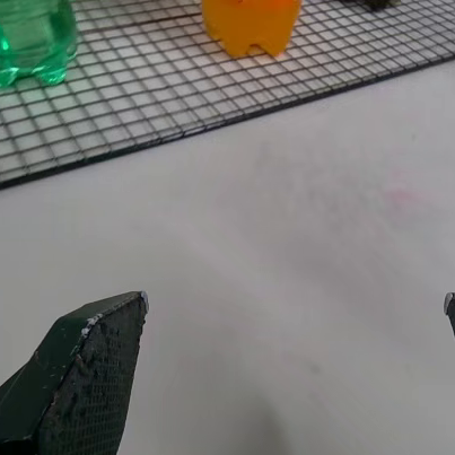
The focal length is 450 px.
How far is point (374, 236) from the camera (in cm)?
19.7
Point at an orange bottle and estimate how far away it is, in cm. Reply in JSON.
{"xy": [245, 23], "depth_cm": 26.0}
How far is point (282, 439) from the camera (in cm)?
13.7
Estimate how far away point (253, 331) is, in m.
0.158
